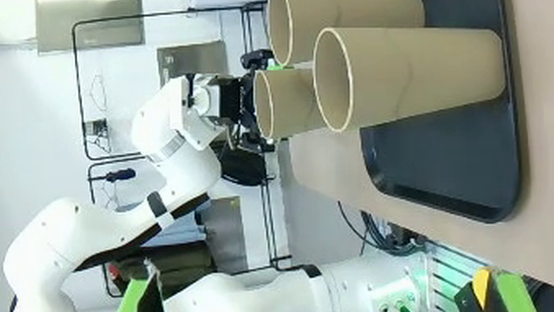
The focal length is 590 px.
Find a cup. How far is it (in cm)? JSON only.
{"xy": [303, 10], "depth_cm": 57.1}
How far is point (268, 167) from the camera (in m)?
4.529
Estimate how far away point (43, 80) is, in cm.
398.4
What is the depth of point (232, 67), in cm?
440.6
